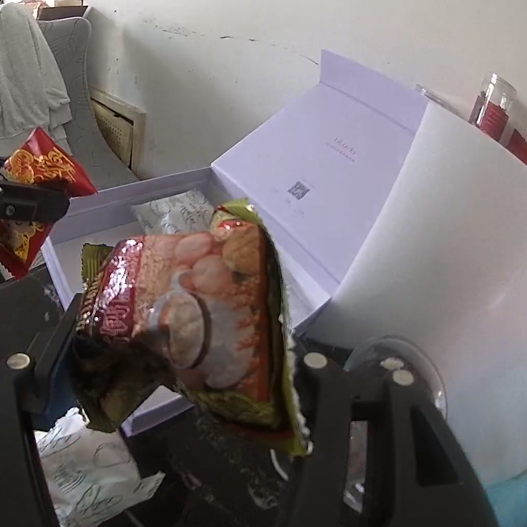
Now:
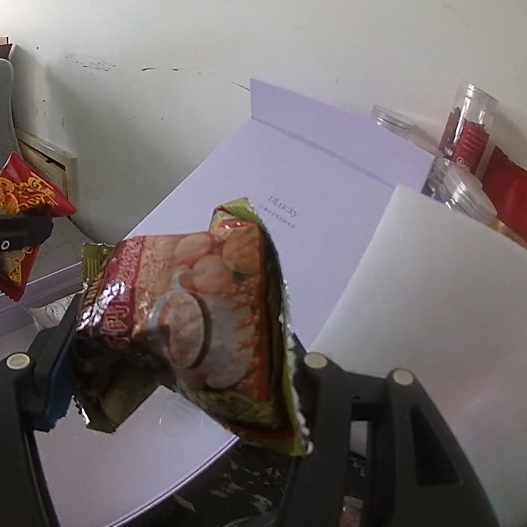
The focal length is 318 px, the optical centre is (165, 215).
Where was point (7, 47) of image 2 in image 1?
[82, 9]
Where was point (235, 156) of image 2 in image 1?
[308, 108]
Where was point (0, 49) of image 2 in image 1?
[75, 10]
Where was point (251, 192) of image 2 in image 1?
[321, 134]
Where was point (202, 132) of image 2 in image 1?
[272, 95]
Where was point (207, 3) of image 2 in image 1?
out of view
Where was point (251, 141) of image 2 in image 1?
[320, 98]
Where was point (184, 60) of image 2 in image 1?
[260, 33]
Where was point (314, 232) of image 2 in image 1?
[369, 167]
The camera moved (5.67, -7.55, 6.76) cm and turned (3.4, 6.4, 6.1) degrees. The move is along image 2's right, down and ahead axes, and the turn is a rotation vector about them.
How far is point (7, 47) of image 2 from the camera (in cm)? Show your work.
In image 1: (82, 9)
Lens distortion: too large to triangulate
Depth ≈ 83.5 cm
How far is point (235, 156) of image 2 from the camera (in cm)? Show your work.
In image 1: (308, 108)
Lens distortion: too large to triangulate
Depth ≈ 34.8 cm
